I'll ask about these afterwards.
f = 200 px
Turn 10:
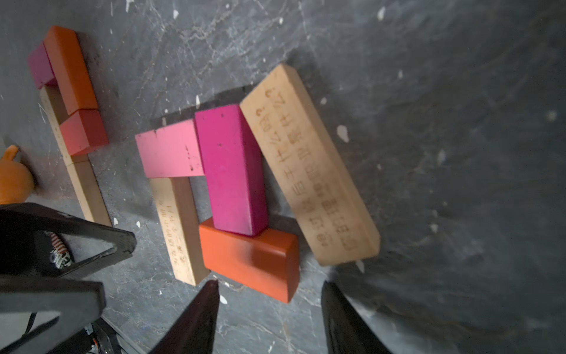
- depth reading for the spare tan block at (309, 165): 3.1 in
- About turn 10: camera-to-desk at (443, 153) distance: 2.6 in
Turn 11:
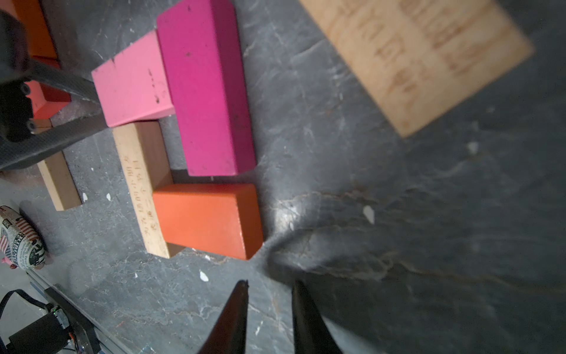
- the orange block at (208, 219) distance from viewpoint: 3.6 in
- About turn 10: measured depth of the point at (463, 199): 2.7 in
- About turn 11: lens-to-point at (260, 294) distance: 4.3 in
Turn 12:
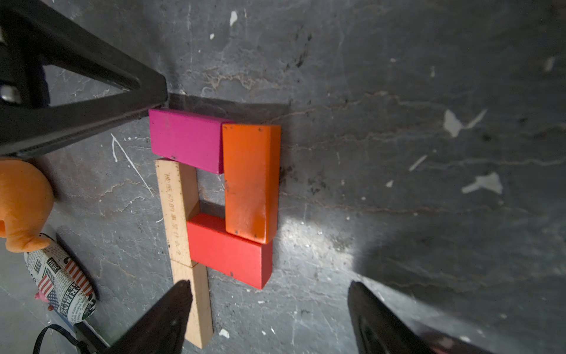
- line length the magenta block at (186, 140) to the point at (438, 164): 4.9 in
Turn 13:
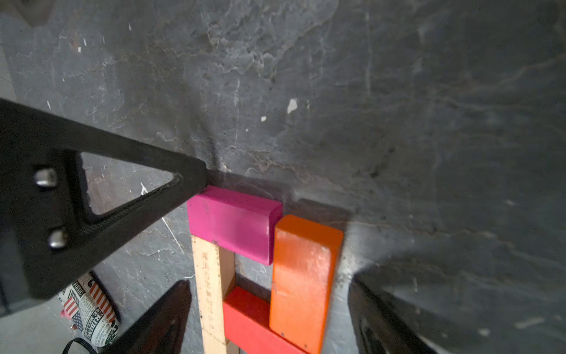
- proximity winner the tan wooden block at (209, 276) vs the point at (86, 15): The tan wooden block at (209, 276)
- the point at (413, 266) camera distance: 3.2 in
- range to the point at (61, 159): 2.9 in
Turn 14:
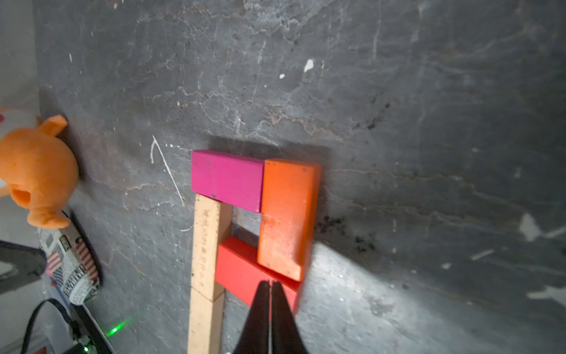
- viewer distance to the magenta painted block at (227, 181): 4.9 in
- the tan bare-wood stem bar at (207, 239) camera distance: 5.6 in
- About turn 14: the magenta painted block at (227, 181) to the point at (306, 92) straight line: 2.7 in
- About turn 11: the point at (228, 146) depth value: 3.0 in
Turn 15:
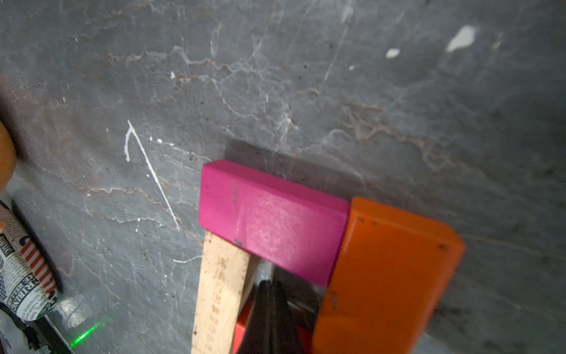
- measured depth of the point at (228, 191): 3.1 in
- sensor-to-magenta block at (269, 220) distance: 2.9 in
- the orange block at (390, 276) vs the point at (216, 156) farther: The point at (216, 156)
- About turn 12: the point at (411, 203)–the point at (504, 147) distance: 1.3 in
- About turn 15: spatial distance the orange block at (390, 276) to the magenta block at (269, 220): 1.6 in
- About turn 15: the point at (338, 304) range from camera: 2.7 in
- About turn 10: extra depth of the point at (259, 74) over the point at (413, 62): 1.1 in
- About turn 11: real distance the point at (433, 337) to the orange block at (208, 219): 3.8 in
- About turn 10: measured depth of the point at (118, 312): 11.8 in
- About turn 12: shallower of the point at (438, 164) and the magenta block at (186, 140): The point at (438, 164)
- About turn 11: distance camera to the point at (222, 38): 2.7 in
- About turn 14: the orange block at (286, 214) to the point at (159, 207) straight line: 5.8 in
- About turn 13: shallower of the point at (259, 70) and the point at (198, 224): The point at (259, 70)
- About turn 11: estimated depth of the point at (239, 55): 3.0 in
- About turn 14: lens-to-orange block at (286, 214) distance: 4.2 in
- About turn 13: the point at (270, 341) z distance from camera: 4.4 in
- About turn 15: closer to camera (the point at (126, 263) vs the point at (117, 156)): The point at (117, 156)
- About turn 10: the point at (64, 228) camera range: 5.5 in
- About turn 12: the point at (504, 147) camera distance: 2.8 in
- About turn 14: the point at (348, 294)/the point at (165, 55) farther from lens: The point at (165, 55)
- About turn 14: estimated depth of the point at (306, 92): 4.3 in
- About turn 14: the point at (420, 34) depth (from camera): 3.2 in
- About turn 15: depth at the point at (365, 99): 2.6 in
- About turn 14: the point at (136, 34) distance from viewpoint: 7.1 in
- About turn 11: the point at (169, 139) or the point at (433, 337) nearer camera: The point at (433, 337)
